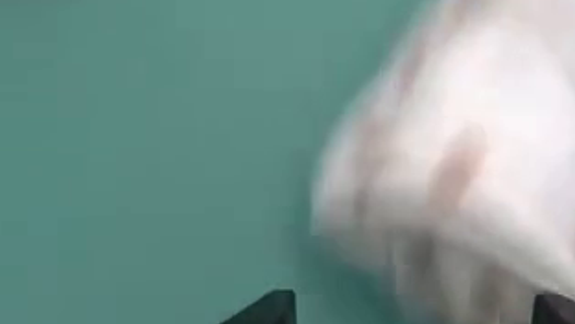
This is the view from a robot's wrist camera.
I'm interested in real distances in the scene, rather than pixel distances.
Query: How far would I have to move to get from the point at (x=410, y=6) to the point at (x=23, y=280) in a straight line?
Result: The real-world distance between the point at (x=410, y=6) and the point at (x=23, y=280) is approximately 14.3 cm.
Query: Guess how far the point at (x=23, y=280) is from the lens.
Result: The depth at the point at (x=23, y=280) is 16.7 cm.
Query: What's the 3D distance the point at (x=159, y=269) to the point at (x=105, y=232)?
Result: Measured point to point, the point at (x=159, y=269) and the point at (x=105, y=232) are 1.9 cm apart.
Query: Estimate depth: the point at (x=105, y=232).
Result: The range from the camera to the point at (x=105, y=232) is 17.2 cm.
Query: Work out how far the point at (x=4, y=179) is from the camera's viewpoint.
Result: The camera is separated from the point at (x=4, y=179) by 17.9 cm.
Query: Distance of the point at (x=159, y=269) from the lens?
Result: Relative to the camera, the point at (x=159, y=269) sits at a depth of 16.7 cm.
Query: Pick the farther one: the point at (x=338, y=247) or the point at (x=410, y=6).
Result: In terms of distance to the camera, between the point at (x=338, y=247) and the point at (x=410, y=6) the larger belongs to the point at (x=410, y=6).
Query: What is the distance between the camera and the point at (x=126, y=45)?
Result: The point at (x=126, y=45) lies at roughly 19.6 cm from the camera.
